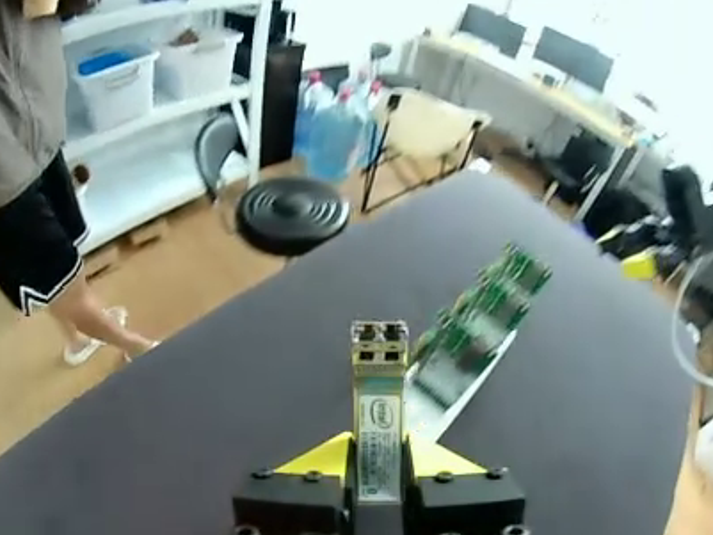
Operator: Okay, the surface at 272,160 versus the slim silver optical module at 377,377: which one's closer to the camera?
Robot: The slim silver optical module at 377,377 is nearer.
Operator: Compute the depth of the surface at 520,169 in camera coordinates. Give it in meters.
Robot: I'd say 2.73 m.
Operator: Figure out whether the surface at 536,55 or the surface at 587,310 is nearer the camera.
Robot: The nearer one is the surface at 587,310.
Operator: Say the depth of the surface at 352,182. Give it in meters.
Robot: 2.08 m from the camera.
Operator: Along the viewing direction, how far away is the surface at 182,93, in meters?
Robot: Around 1.21 m.
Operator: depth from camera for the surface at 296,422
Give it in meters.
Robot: About 0.37 m from the camera.
